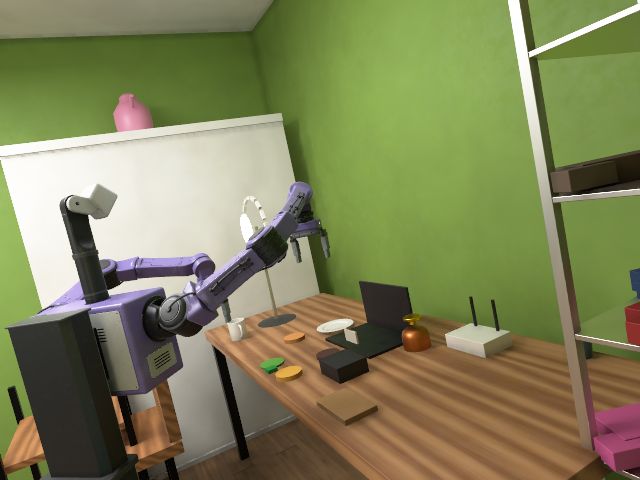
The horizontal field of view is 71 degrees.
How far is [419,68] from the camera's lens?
6.258 feet

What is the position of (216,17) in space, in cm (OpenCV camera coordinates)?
(-68.5, -147.2, 297.8)

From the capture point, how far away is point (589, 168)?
81.4 cm

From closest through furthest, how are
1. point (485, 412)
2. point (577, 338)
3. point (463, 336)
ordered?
point (577, 338), point (485, 412), point (463, 336)

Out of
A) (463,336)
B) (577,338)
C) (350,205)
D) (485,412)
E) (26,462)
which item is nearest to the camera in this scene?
(577,338)

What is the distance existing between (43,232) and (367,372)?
1.83 meters

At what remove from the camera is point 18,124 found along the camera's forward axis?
2.68 meters

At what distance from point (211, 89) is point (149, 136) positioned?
0.84m

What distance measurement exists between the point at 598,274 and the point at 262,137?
2.04m

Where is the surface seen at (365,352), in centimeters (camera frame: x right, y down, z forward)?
(17.3, 42.9, 171.6)

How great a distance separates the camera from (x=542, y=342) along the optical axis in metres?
1.50

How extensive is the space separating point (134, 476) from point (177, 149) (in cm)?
190.1

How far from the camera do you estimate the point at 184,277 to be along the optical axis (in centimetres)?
263.1

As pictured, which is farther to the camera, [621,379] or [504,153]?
[504,153]

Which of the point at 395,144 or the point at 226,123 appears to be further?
the point at 226,123

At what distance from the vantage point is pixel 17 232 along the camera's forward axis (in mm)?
2675

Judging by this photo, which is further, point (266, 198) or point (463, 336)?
point (266, 198)

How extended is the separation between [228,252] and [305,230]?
53.74 inches

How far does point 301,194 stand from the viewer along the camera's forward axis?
143.6cm

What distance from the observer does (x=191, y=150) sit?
265.5 cm

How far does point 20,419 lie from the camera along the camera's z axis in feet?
7.30

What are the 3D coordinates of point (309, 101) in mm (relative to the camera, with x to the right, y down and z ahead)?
(-65, -863, 2807)

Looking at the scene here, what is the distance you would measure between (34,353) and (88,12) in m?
2.25
